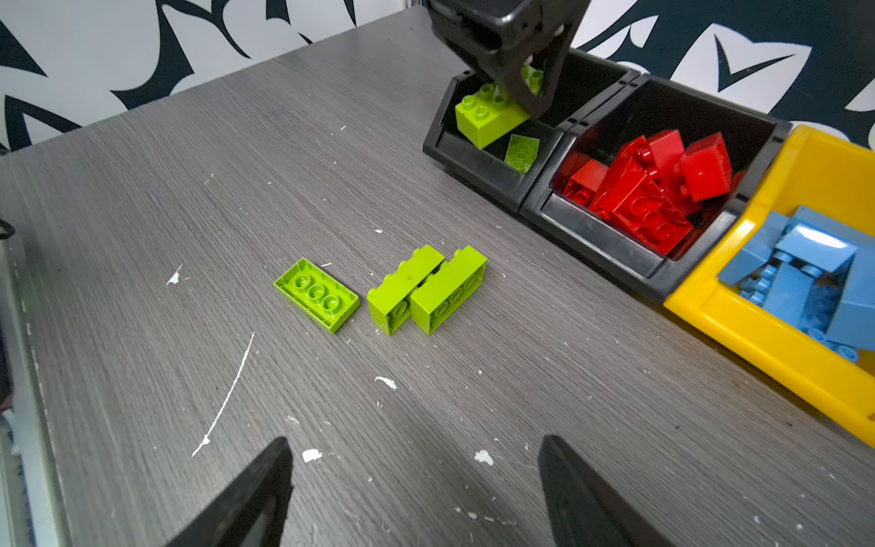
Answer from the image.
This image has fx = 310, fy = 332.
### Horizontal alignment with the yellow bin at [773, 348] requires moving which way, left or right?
Right!

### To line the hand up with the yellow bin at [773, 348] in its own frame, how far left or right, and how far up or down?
To center the yellow bin at [773, 348] on the tool axis, the gripper moves 218mm to the right and 34mm down.

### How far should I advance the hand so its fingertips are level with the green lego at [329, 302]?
That'd be 145mm.

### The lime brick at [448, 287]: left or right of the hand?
Should be right.

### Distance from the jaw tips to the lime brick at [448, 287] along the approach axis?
Around 130mm forward.

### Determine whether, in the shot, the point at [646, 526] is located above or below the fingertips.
In the shot, the point at [646, 526] is below the fingertips.

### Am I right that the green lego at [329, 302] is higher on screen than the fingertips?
Yes.

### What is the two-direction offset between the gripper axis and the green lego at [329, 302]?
The sideways and vertical offset from the gripper's axis to the green lego at [329, 302] is 67mm to the left and 39mm down.

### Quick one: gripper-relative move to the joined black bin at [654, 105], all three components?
That's 232mm to the right, 91mm up and 269mm forward.

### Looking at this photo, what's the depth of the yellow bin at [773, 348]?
186mm or so.

